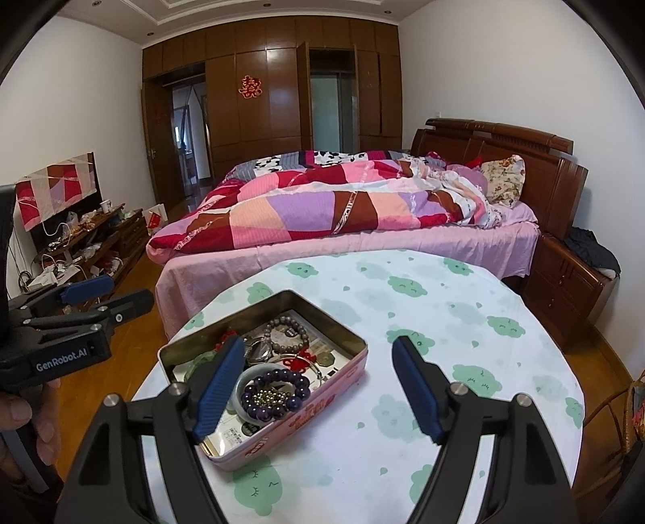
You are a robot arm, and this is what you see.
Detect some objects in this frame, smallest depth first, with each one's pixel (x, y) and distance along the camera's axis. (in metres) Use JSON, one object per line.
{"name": "dark purple bead bracelet", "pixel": [262, 403], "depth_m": 0.220}
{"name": "bed", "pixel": [380, 238], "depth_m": 0.910}
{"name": "colorful patchwork quilt", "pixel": [356, 195], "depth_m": 0.964}
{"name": "floral pillow", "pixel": [506, 177], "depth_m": 1.103}

